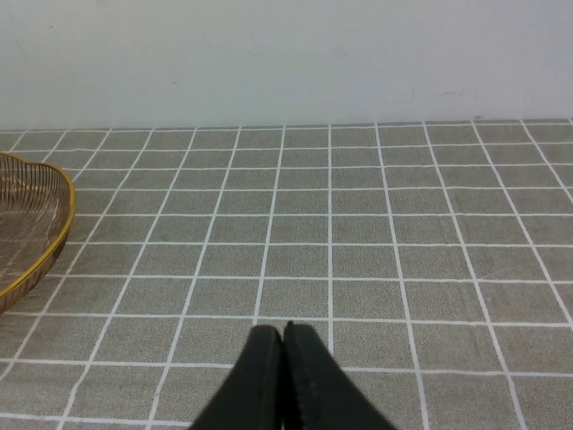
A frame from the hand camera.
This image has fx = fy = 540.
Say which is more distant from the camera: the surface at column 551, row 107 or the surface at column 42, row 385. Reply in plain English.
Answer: The surface at column 551, row 107, by depth.
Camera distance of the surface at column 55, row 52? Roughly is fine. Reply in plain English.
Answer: Somewhere near 538mm.
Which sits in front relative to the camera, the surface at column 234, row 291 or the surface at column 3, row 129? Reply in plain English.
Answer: The nearer one is the surface at column 234, row 291.
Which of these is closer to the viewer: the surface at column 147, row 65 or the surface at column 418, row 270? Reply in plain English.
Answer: The surface at column 418, row 270.
